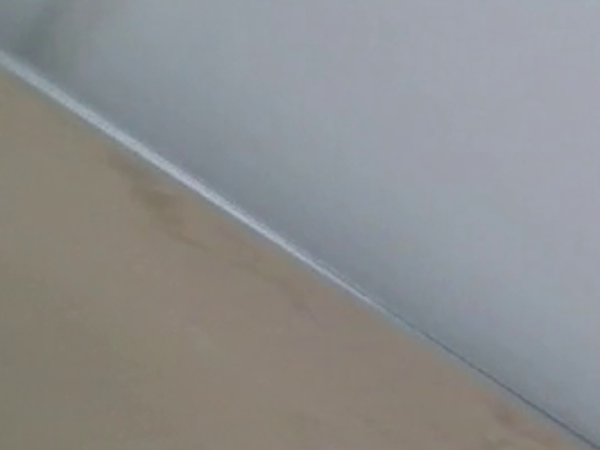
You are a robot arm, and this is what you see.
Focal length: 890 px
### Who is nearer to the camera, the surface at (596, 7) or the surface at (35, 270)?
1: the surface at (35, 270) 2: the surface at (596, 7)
1: the surface at (35, 270)

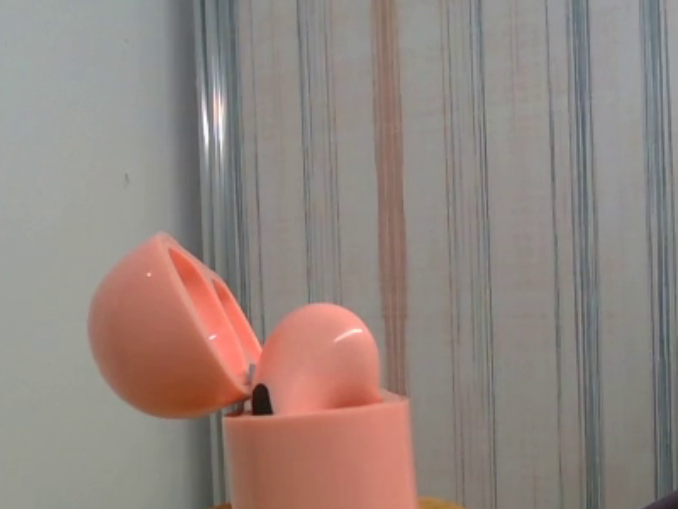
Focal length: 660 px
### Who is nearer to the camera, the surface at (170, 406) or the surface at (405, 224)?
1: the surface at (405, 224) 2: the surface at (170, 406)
2: the surface at (170, 406)

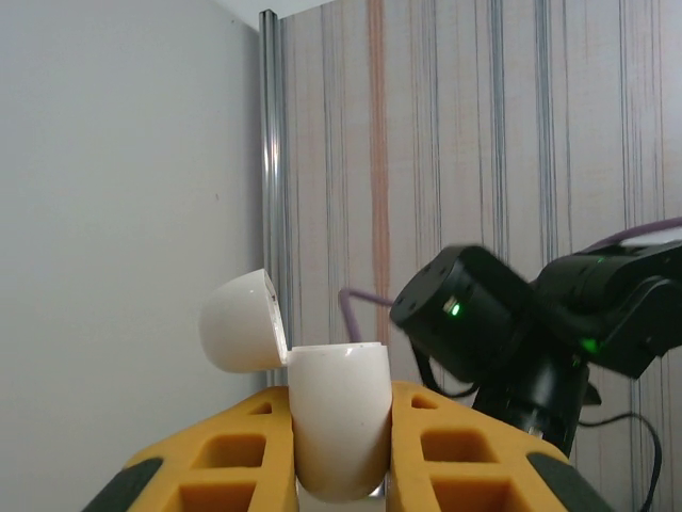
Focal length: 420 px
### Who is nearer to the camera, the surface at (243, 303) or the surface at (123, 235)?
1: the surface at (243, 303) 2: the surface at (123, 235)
1: the surface at (243, 303)

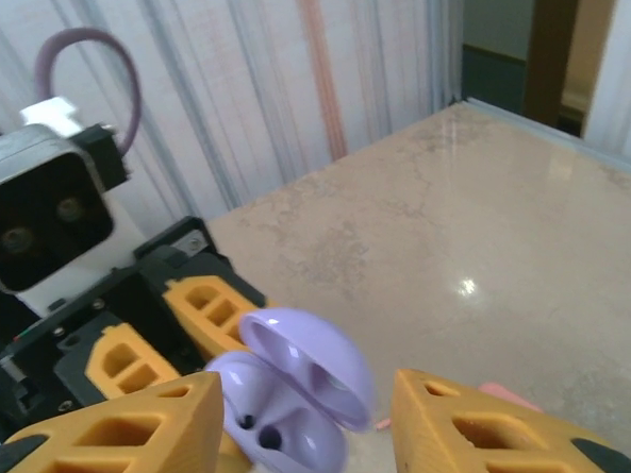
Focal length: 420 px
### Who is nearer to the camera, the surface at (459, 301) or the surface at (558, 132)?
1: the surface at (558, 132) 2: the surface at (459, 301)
2: the surface at (459, 301)

